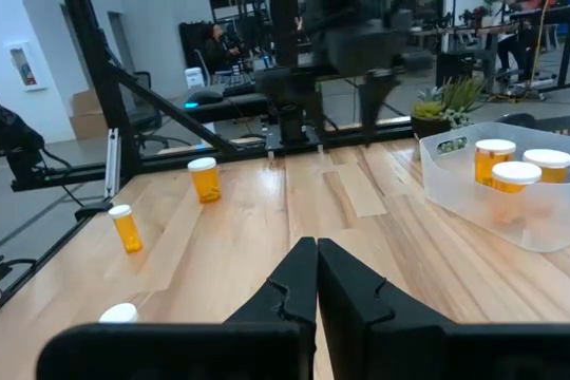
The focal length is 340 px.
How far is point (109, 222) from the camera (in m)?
0.544
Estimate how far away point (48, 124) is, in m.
4.568
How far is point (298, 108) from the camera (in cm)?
72.0
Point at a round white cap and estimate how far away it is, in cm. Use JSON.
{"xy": [515, 172], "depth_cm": 35.9}
